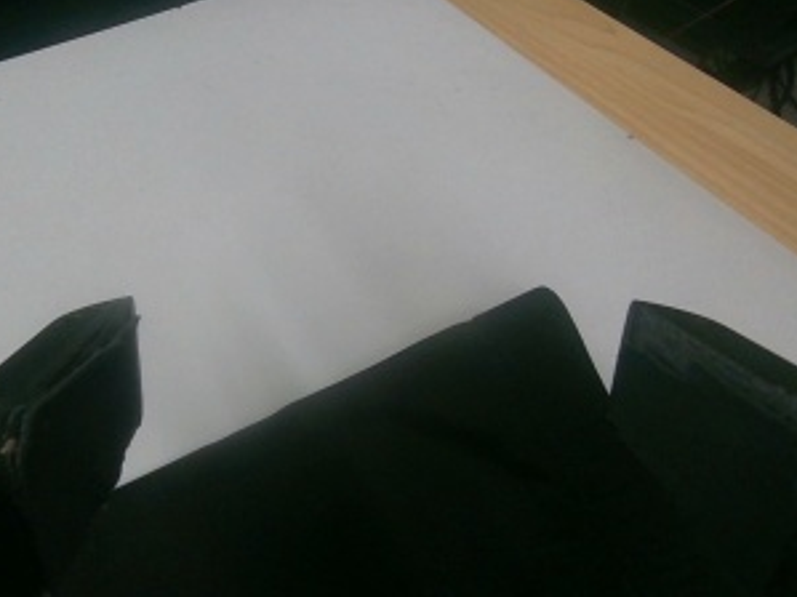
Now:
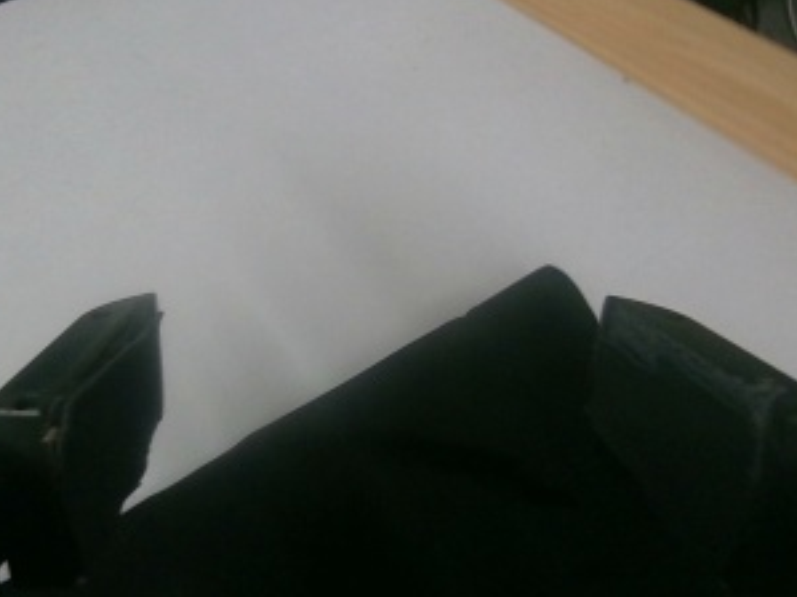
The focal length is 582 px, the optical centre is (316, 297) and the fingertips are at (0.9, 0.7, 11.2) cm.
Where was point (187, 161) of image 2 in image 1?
[236, 180]
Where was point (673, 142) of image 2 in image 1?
[667, 193]
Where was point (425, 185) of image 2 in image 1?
[437, 213]
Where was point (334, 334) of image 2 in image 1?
[338, 336]
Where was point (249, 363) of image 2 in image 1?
[254, 358]
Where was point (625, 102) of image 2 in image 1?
[628, 156]
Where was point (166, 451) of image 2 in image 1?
[178, 428]
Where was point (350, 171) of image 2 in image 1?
[371, 198]
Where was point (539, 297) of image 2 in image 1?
[533, 314]
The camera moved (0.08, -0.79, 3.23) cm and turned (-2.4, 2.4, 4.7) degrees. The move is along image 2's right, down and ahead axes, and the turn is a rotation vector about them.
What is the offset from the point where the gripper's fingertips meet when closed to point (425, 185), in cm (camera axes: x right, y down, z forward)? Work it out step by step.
In image 1: (437, 213)
Lens distortion: small, but the shift is too small to rely on once the turn is undone
Depth by eye ≈ 18.8 cm
Right of the camera = (x - centre x) · depth / focal length = (425 - 316) · 18.8 / 582 = 3.5 cm
Down from the camera = (y - centre y) · depth / focal length = (185 - 297) · 18.8 / 582 = -3.6 cm
Offset = (right, down, depth) - fingertips = (3.5, -3.6, 18.8) - (0.9, 0.7, 11.2) = (2.6, -4.3, 7.6) cm
If I closed now, would that point be between the fingertips? no
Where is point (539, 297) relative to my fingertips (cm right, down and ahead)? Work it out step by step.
In image 1: (533, 314)
Lens distortion: small
With the camera's turn undone = (533, 314) rotated by (2.4, -2.4, -4.7) degrees = (505, 273)
Parallax in x = 505 - 539 = -34 px
Pixels from centre = 505 - 316 = 189 px
Depth = (focal length · move right - pixels from centre · move ahead) / parallax = (582 · 0.08 - 189 · 3.23) / (-34) = (46.56 - 610.47) / (-34) = -563.91 / (-34) = 16.6 cm
Right of the camera = (x - centre x) · depth / focal length = (539 - 316) · 16.6 / 582 = 6.4 cm
Down from the camera = (y - centre y) · depth / focal length = (297 - 297) · 16.6 / 582 = 0.0 cm
Offset = (right, down, depth) - fingertips = (6.4, 0.0, 16.6) - (0.9, 0.7, 11.2) = (5.5, -0.7, 5.4) cm
If I closed now, would that point be between the fingertips? no
